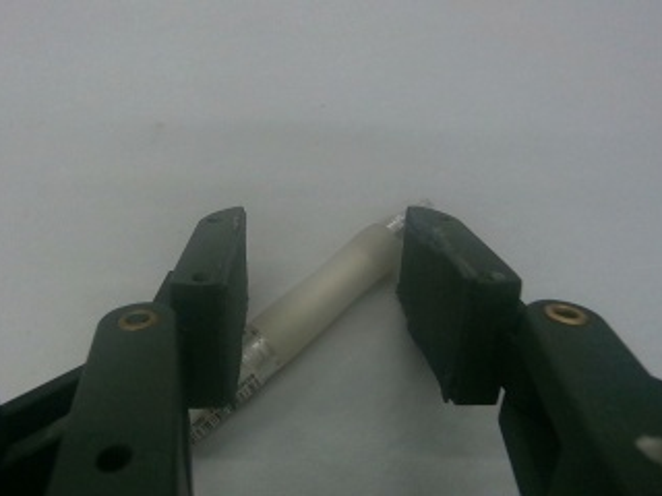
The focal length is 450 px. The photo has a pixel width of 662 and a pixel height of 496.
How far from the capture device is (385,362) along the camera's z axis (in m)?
0.100

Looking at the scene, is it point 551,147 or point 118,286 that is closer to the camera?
point 118,286

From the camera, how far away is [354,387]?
9.7 centimetres

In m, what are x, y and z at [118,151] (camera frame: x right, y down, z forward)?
(-0.061, -0.028, 0.124)

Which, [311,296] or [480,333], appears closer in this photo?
[480,333]

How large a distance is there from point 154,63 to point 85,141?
0.037 m

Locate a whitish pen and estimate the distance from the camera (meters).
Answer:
[321,288], 0.101 meters

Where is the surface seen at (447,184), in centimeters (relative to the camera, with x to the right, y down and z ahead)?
(3.1, -1.7, 12.6)

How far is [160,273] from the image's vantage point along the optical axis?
106 mm

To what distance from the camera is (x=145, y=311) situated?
7.0 cm

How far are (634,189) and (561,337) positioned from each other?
3.37 inches

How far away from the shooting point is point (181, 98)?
135 mm

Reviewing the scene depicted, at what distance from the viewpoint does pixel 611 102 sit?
0.475ft

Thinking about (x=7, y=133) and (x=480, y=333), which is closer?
(x=480, y=333)

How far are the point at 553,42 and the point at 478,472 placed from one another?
0.139 metres

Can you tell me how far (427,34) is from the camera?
15.6cm

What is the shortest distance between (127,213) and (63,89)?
0.055 metres

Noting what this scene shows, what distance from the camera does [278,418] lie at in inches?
3.64
